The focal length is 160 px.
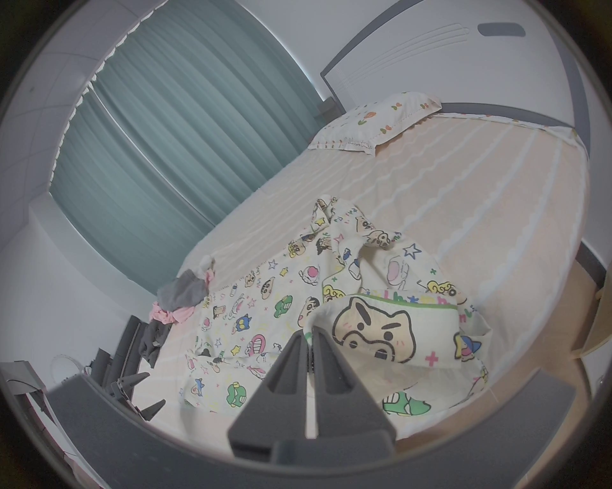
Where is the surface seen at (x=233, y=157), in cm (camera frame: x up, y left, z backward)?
(81.5, 67.5, -135.2)

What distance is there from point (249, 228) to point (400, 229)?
2.028ft

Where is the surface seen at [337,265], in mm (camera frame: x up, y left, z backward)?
(-34, -52, -264)

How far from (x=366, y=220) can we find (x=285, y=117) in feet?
5.080

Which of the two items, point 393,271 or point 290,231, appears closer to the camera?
point 393,271

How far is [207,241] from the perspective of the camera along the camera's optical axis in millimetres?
1191

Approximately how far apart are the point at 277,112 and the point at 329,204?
4.707ft

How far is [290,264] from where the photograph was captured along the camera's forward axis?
36.0cm

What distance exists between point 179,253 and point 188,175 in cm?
93.5

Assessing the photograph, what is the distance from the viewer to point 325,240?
32.7 centimetres

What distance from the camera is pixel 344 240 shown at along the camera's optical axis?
26.3 cm

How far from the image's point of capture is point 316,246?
33.8 cm

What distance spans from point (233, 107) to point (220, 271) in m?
1.452

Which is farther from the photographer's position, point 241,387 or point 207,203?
point 207,203

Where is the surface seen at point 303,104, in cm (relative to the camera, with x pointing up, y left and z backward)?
(134.4, 1.7, -128.7)

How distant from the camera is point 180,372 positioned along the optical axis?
328mm

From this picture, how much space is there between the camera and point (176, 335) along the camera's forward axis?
49.5 centimetres

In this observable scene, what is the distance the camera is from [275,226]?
54.2 centimetres

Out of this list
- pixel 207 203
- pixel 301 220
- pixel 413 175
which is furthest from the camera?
pixel 207 203

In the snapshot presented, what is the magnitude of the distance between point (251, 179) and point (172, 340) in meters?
1.439

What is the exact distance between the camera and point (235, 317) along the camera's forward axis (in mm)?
350

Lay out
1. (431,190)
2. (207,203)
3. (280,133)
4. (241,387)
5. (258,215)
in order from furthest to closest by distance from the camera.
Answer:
(207,203) → (280,133) → (258,215) → (431,190) → (241,387)

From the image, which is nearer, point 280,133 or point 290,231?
point 290,231
